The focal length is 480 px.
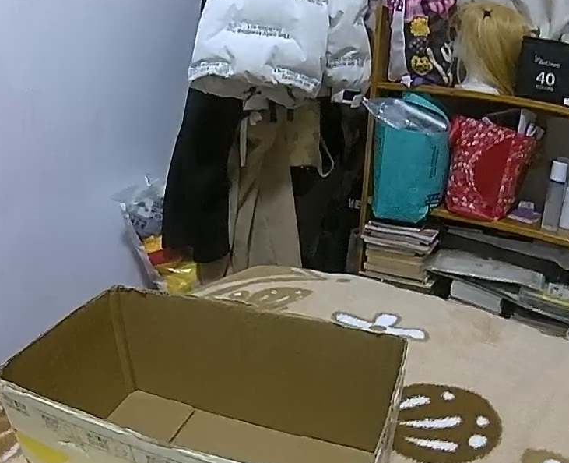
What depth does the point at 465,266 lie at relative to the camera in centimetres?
119.9

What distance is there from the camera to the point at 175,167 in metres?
1.255

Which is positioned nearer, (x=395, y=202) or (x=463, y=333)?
(x=463, y=333)

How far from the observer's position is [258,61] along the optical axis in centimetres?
97.2

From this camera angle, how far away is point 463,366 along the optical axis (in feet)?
1.513

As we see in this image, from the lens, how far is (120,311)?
1.259 ft

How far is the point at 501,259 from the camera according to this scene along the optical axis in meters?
1.179

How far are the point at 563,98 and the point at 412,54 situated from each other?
385 mm

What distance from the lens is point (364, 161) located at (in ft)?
4.182

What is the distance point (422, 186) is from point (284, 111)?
41.0 centimetres

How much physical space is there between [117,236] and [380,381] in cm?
119.2

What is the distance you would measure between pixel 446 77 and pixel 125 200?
0.911 meters

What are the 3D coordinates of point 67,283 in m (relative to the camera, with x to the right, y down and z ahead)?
(-0.614, 0.114, 1.257)

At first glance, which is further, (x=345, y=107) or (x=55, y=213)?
(x=345, y=107)

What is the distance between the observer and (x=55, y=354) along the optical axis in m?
0.318

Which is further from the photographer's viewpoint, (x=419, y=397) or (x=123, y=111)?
(x=123, y=111)

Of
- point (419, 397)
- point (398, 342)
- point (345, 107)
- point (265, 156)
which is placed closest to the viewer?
point (398, 342)

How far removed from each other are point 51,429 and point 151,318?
0.141 m

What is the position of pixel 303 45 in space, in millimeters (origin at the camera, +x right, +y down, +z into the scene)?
(28, -410, 1000)

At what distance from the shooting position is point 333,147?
1394mm

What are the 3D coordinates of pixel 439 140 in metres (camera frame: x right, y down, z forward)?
(0.370, -0.236, 1.136)

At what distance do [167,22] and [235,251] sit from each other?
2.422 feet

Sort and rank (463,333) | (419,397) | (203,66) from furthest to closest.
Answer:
(203,66) > (463,333) > (419,397)
